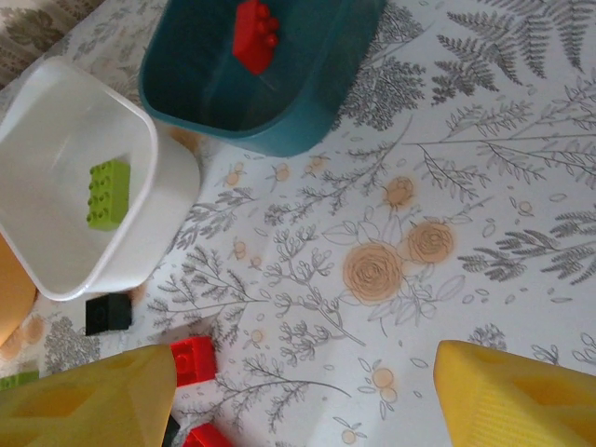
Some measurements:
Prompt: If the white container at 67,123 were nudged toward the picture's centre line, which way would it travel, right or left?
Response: right

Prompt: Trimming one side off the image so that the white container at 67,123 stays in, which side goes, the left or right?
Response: right

